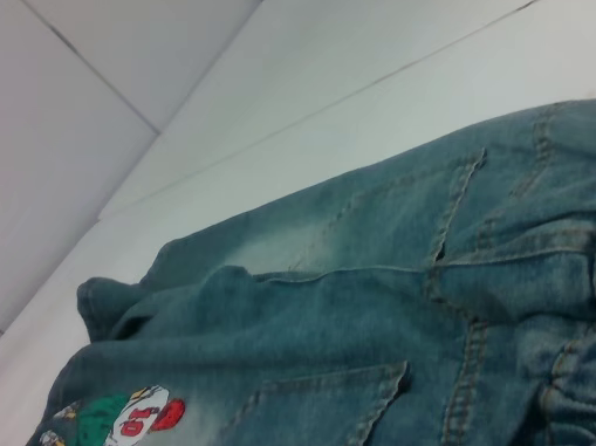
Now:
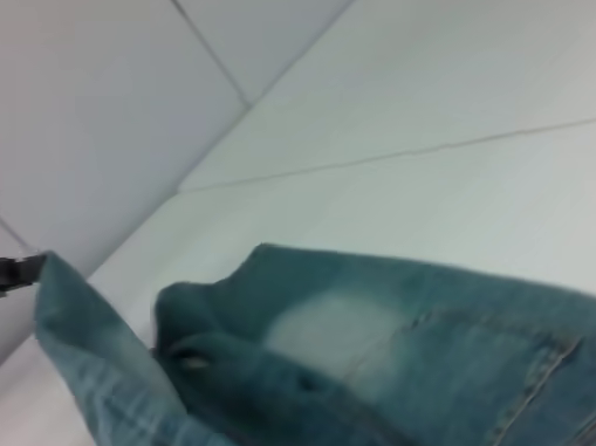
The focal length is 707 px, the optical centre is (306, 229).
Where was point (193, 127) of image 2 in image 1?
[104, 157]
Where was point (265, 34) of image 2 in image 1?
[163, 63]
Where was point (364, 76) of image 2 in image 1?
[262, 76]
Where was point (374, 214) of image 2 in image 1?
[284, 170]
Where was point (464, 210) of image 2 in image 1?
[363, 137]
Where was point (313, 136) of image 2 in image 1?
[221, 134]
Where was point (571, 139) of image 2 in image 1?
[447, 56]
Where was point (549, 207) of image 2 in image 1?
[435, 109]
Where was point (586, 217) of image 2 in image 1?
[467, 104]
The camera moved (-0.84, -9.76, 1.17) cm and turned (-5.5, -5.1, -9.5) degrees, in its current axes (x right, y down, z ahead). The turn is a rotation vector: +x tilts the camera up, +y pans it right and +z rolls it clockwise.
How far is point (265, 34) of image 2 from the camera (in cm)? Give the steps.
Match in image 1: (163, 63)
Lens distortion: small
With the camera's turn undone = (163, 63) rotated by (5.5, 5.1, 9.5) degrees = (259, -24)
Disparity in y = -24 - 34 = -58 px
Pixels from centre = -24 - 229 = -253 px
Depth = (focal length · move down - pixels from centre · move ahead) / disparity = (707 · (-9.76) - (-253) · 1.17) / (-58) = (-6900.32 - (-296.01)) / (-58) = -6604.31 / (-58) = 113.9 cm
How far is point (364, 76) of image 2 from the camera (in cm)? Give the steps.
Match in image 1: (262, 76)
Lens distortion: small
With the camera's turn undone = (262, 76) rotated by (5.5, 5.1, 9.5) degrees = (357, 3)
Disparity in y = 3 - 76 = -73 px
Pixels from centre = 3 - 229 = -226 px
Depth = (focal length · move down - pixels from centre · move ahead) / disparity = (707 · (-9.76) - (-226) · 1.17) / (-73) = (-6900.32 - (-264.42)) / (-73) = -6635.9 / (-73) = 90.9 cm
